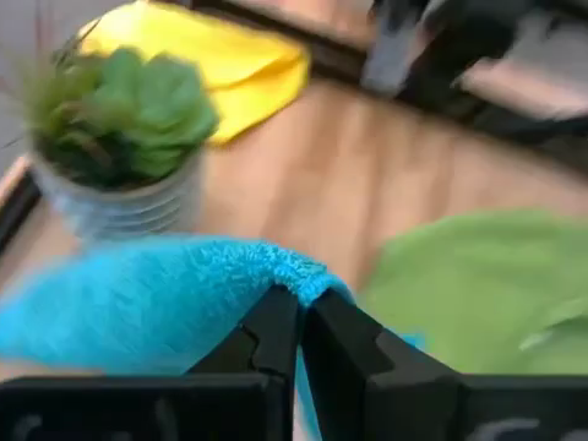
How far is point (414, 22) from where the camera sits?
578mm

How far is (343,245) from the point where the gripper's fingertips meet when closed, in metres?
0.32

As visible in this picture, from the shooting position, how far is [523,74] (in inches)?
25.24

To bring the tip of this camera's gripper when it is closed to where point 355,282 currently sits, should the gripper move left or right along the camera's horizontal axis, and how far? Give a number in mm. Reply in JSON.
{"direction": "right", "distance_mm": 61}

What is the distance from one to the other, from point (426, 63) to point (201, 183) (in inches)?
13.31

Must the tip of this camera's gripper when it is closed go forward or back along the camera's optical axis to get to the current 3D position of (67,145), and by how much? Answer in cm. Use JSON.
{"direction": "forward", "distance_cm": 13.2}

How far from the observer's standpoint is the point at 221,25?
1.654ft

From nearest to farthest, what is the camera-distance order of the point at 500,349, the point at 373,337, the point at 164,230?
the point at 373,337 < the point at 164,230 < the point at 500,349

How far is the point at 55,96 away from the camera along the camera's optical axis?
23.5cm

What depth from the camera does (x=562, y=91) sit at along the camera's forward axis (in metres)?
0.65

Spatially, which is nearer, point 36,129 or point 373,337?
point 373,337

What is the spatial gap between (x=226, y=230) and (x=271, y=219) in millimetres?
50

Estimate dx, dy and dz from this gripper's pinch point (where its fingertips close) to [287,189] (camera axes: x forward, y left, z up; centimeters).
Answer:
(33.2, 0.9, 5.5)

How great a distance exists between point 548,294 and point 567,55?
0.47m

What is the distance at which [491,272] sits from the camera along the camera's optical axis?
1.482 ft

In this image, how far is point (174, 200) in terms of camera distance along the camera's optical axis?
0.950 feet

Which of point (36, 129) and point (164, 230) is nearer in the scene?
point (36, 129)

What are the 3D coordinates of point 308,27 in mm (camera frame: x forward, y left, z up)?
(561, -19, 271)

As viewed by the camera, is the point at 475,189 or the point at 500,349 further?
the point at 475,189

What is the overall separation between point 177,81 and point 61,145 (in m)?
0.09

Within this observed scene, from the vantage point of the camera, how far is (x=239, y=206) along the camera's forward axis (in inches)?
16.37

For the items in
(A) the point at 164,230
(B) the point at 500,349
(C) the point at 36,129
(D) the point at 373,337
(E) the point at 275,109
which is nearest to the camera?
(D) the point at 373,337

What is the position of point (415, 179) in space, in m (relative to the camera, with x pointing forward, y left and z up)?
(0.496, -0.147, 0.050)

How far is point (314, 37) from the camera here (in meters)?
0.56

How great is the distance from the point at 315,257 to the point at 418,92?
0.28 meters

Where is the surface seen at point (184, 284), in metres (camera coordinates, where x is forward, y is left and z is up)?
(0.116, 0.033, -0.019)

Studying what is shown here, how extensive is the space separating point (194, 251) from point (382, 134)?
0.44 metres
